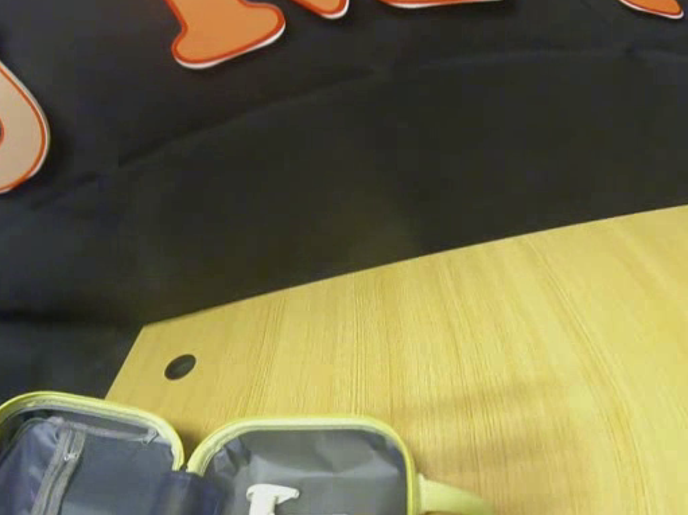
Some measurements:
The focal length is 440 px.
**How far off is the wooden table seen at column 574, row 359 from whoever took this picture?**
0.427 m

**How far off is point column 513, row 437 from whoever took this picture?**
0.370 m

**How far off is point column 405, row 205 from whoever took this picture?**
0.553 m

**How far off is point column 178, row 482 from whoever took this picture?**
0.324 m

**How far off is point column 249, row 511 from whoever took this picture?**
0.342 m

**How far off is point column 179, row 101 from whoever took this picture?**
0.423 m

